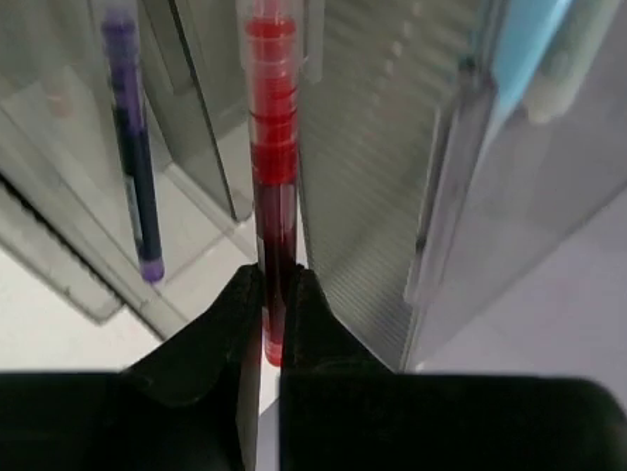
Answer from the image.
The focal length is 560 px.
The estimated depth of the purple pen at column 133, row 154 from the camera is 0.180 m.
The light blue marker at column 533, row 16 lies at roughly 0.163 m from the camera.
The depth gap between the surface at column 157, row 380 and the farther surface at column 272, row 127 is 0.038 m.
The red pen at column 269, row 184 lies at roughly 0.121 m from the camera.
Measured in 3D, the distance from the surface at column 40, row 308 to the purple pen at column 133, row 154 is 0.144 m.
